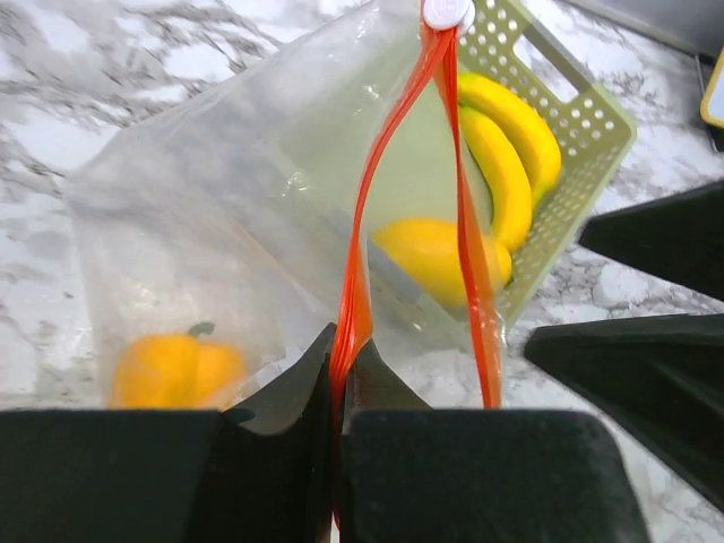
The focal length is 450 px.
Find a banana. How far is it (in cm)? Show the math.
Pixel: (526, 129)
Edge pixels: (475, 73), (555, 186)
Size in pixels = √((555 - 475)² + (186 - 73)²) = 138 px
Actual size ≈ 13.7 cm
Distance from the camera = focal length · actual size / size in pixels = 450 · 13.7 / 138 = 44.7 cm
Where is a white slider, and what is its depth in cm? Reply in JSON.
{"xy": [448, 17], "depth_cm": 13.5}
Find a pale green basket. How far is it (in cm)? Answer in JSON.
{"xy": [594, 129], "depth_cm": 42.0}
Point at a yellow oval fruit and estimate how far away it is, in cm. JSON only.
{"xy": [421, 246], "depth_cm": 33.3}
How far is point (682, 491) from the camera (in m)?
0.422
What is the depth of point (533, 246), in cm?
38.0
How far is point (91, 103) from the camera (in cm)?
33.7
